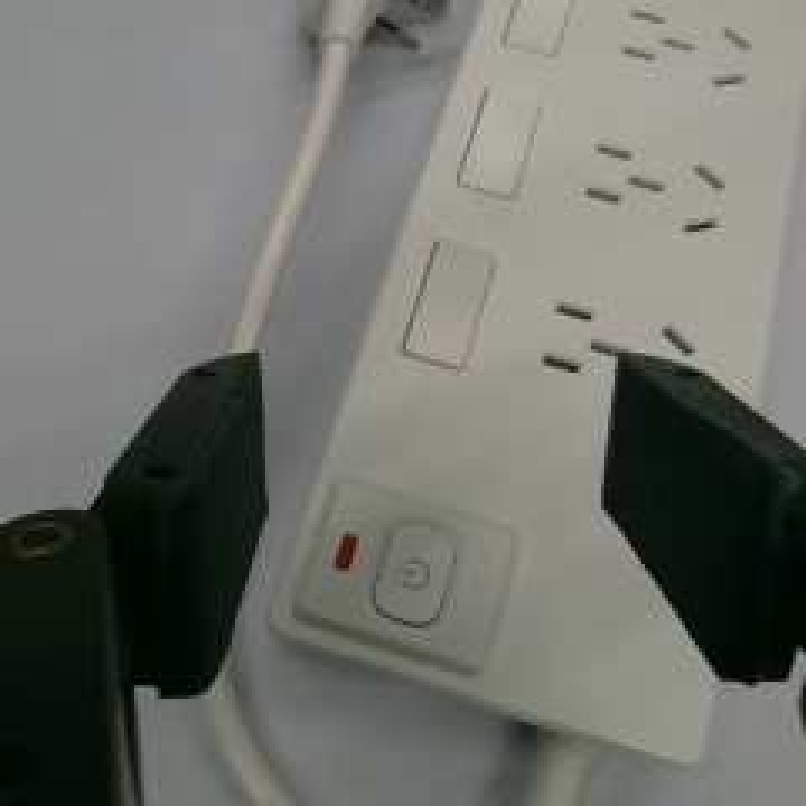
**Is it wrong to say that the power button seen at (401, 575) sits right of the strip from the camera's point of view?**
Yes

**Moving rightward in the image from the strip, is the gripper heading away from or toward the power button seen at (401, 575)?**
Away from

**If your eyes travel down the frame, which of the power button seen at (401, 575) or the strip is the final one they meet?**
The power button

